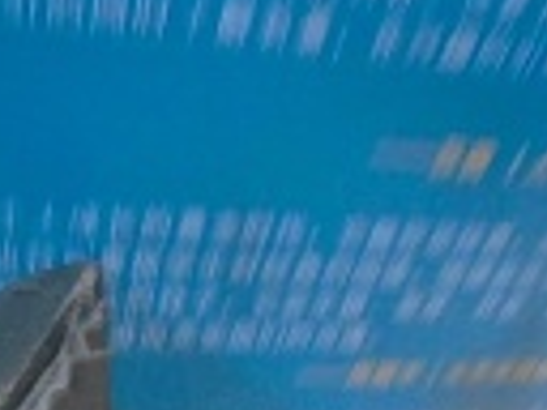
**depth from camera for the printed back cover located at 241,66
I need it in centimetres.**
8.3 centimetres or so.

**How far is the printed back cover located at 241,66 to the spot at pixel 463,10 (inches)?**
0.8 inches

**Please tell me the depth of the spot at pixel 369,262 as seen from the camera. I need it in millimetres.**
It's 122 millimetres away.

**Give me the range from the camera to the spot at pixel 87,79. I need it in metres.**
Maybe 0.082 metres.

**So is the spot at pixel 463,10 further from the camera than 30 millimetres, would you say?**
yep

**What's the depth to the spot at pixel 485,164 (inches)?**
Depth: 4.0 inches.

